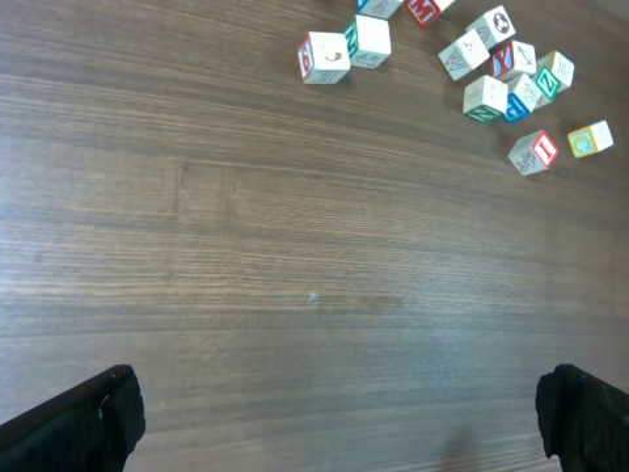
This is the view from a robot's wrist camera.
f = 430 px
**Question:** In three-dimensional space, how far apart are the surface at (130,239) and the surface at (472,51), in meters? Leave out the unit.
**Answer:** 0.335

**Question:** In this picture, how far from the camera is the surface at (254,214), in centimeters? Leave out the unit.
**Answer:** 32.3

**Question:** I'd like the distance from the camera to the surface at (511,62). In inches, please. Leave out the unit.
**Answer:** 16.1

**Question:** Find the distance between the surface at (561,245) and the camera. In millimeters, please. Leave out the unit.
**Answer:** 443

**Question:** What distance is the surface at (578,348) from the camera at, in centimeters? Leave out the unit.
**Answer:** 43.3

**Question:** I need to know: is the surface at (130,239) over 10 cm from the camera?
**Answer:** yes

